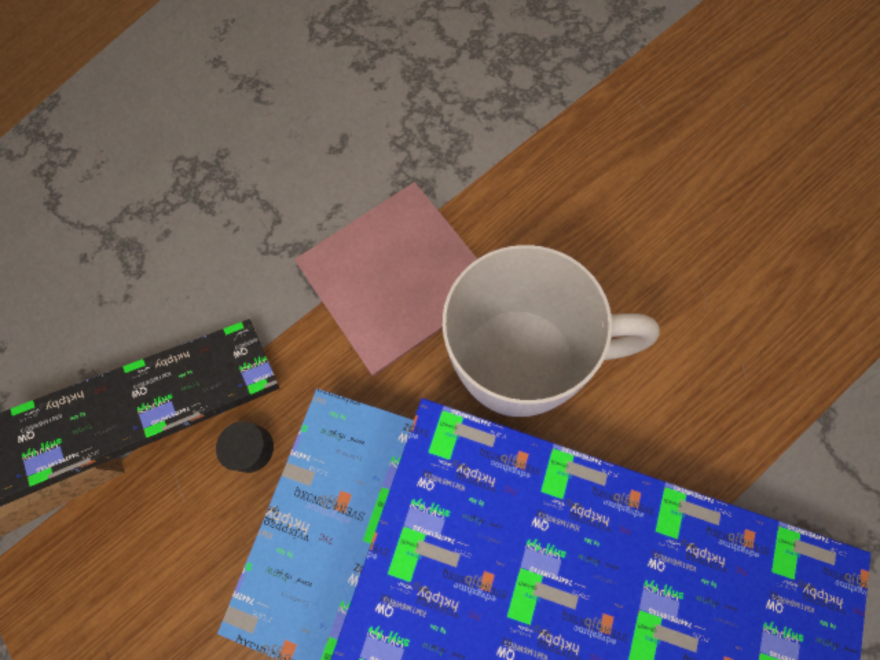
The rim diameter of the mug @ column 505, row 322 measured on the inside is 7 cm.
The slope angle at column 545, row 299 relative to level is 83°.
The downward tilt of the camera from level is 71°.
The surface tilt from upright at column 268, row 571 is 90°.
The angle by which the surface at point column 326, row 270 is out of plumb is 90°.
